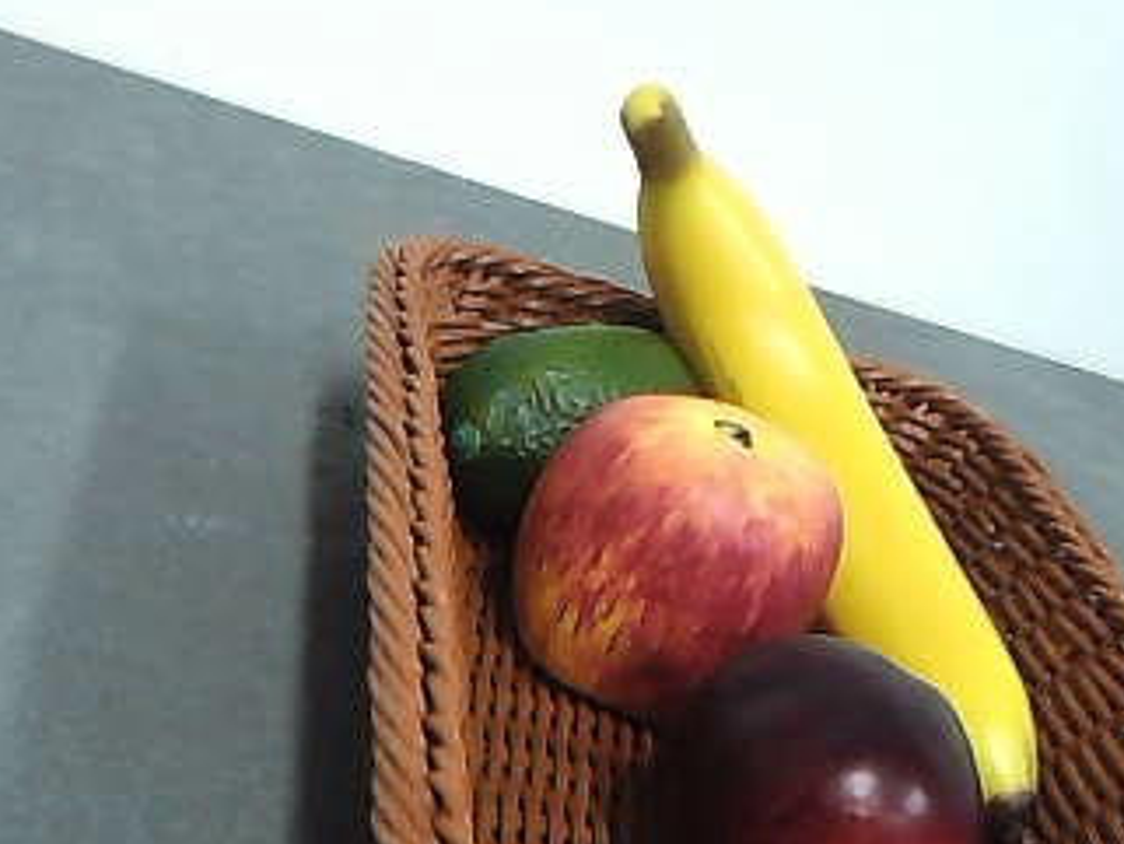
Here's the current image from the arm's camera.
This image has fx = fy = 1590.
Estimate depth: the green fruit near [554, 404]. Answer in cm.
39.4 cm
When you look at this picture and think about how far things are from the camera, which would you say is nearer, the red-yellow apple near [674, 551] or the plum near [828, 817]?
the plum
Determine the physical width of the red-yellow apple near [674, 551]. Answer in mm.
69 mm
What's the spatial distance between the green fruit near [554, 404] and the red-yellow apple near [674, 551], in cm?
7.4 cm
